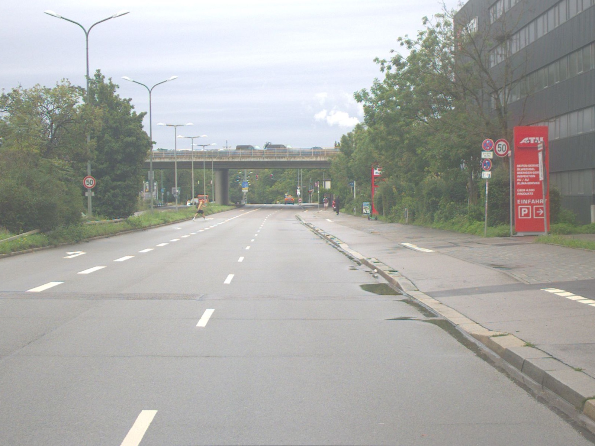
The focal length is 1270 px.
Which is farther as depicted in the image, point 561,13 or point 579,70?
point 561,13

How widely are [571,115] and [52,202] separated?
18.4 meters

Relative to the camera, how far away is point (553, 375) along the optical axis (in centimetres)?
1053

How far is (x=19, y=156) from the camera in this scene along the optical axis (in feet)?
142

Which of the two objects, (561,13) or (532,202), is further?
(561,13)

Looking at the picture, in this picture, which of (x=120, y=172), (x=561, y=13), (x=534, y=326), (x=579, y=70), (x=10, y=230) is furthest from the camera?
(x=120, y=172)

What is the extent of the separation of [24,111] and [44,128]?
8.79 ft

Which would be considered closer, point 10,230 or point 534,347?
point 534,347

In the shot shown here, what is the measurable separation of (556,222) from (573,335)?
1133 inches

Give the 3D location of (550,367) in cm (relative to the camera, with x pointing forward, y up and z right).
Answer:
(1092, -122, 216)

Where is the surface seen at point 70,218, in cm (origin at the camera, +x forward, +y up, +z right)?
(4313, 15, -769)

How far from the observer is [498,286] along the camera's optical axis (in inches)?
829

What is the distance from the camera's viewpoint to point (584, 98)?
4728cm

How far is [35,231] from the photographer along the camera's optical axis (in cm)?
3954

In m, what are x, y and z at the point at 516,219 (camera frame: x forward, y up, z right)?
(45.20, 0.13, 7.74)

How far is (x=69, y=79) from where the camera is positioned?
4772 cm

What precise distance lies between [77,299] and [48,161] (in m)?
27.1

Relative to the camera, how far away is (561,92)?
51550mm

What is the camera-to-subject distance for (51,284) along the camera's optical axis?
2321cm

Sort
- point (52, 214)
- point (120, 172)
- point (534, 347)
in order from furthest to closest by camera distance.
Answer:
point (120, 172), point (52, 214), point (534, 347)

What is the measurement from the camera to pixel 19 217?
136 feet

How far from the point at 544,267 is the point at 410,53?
32569 mm

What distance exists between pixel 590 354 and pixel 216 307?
26.2ft
